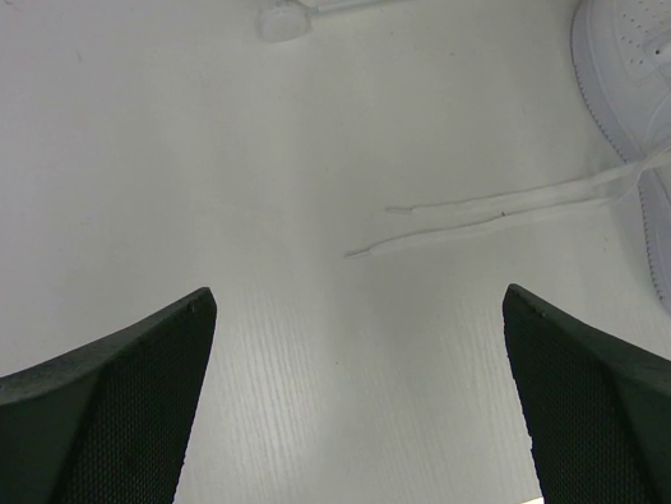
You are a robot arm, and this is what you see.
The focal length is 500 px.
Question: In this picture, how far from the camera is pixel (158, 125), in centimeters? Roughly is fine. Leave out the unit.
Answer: 40

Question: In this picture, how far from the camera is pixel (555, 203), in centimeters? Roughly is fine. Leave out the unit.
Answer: 38

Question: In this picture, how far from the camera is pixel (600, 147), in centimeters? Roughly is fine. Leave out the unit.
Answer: 39

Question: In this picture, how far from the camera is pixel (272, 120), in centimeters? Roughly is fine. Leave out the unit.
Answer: 40

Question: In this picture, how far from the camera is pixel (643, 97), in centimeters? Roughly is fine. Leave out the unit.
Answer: 33

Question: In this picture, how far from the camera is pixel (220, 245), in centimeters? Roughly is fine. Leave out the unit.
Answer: 38

